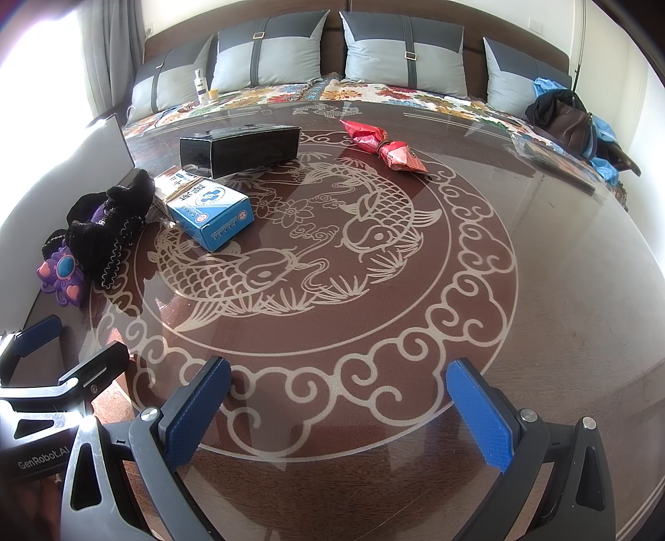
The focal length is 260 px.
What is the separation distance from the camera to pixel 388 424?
0.322 feet

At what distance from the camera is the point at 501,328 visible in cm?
12.4

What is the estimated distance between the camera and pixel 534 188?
0.22 metres

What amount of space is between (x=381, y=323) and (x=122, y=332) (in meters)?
0.16

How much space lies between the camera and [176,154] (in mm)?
275

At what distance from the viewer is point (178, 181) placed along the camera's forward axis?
0.18 metres

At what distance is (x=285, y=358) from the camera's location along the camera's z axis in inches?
4.60

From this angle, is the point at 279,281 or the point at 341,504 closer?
the point at 341,504

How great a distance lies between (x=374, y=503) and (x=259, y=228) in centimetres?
17.4

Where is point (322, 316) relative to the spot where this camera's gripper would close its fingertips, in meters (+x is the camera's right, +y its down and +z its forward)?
(-0.008, -0.021, 0.001)

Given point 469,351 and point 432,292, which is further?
point 432,292

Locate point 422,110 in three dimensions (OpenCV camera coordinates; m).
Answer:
(0.159, -0.325, 0.373)

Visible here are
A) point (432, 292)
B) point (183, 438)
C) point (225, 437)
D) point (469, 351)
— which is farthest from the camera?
point (432, 292)

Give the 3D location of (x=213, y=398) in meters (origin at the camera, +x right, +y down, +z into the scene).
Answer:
(-0.049, 0.045, 0.088)

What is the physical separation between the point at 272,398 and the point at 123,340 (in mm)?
107

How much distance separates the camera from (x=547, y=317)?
12.6 centimetres

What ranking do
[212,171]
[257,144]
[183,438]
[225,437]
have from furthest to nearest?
[257,144], [212,171], [225,437], [183,438]

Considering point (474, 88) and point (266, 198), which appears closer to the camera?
point (266, 198)

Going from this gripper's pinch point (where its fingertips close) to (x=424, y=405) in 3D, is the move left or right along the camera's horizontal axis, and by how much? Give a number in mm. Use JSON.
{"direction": "right", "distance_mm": 39}

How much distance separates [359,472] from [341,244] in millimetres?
128

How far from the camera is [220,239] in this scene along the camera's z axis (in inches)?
6.03

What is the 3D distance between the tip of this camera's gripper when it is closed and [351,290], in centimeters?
3.6

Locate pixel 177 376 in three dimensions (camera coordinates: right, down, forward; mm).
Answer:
(-83, 47, 108)

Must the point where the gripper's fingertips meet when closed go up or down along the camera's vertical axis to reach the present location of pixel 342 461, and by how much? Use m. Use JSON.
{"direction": "down", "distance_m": 0.037}

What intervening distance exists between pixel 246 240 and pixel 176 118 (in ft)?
3.19

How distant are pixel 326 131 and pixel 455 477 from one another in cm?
34.7

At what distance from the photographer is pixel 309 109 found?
0.35 meters
